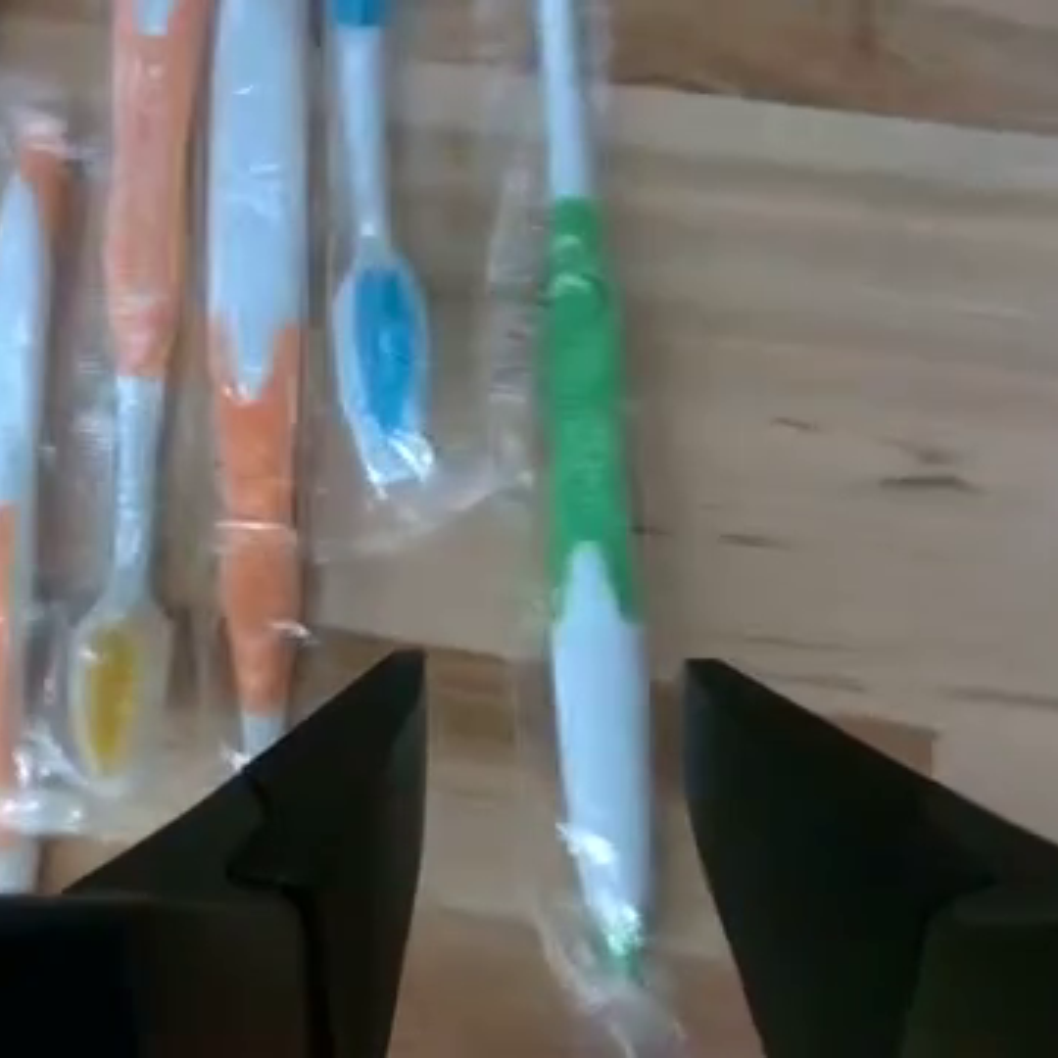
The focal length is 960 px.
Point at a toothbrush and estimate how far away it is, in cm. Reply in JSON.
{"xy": [260, 113], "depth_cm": 13.9}
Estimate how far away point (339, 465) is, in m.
0.151
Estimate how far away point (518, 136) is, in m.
0.141
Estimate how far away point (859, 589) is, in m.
0.144
